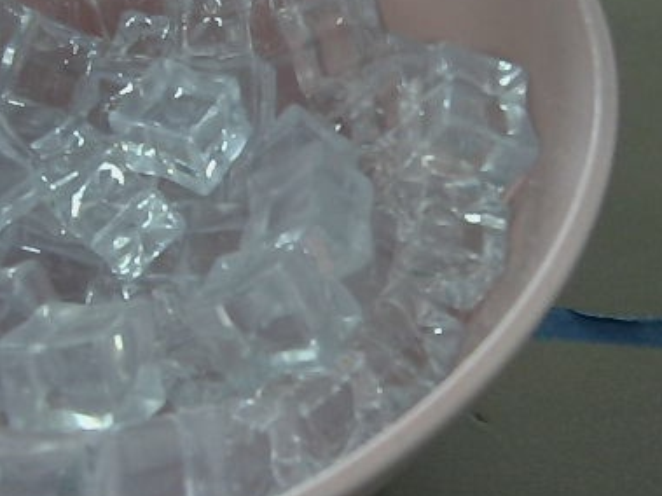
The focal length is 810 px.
how much further back is the spot at pixel (98, 7) compared to the spot at pixel (552, 219)
[1] 4.5 centimetres
[2] 8.5 centimetres
[2]
how much further back is the spot at pixel (95, 93) compared to the spot at pixel (222, 360)
[1] 16.6 centimetres
[2] 10.7 centimetres
[3] 4.4 centimetres
[4] 6.9 centimetres
[3]
how much further back is the spot at pixel (533, 465) compared to the spot at pixel (7, 297)
[1] 12.3 centimetres
[2] 3.5 centimetres
[3] 6.6 centimetres
[4] 23.2 centimetres
[2]
Between the spot at pixel (7, 297) and the spot at pixel (95, 93), how far is it?
[1] 6.0 centimetres
[2] 1.4 centimetres
[3] 2.9 centimetres
[4] 12.4 centimetres
[1]
Depth of the spot at pixel (608, 477) from the viewer?
[1] 20.0 centimetres
[2] 32.8 centimetres
[3] 53.9 centimetres
[1]
